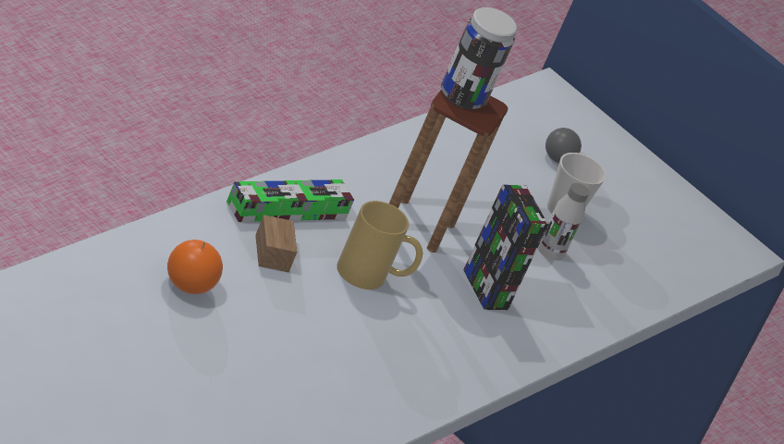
Measured from the camera, the block seen at (275, 243) is four hundred sixty-six centimetres away.
Measured from the camera, the box seen at (505, 247) is four hundred seventy-three centimetres away.
The distance between the lens and the point at (492, 309) is four hundred seventy-eight centimetres.
The distance between the lens and the mug seen at (376, 246) is four hundred sixty-seven centimetres.
In the real scene, the box seen at (505, 247) and the point at (593, 176) are separated by thirty-five centimetres, point to point.
From the camera's viewpoint, the closer of the point at (414, 104) and the point at (232, 243) is the point at (232, 243).
Seen from the camera, the ball seen at (562, 143) lies at a depth of five hundred eleven centimetres.
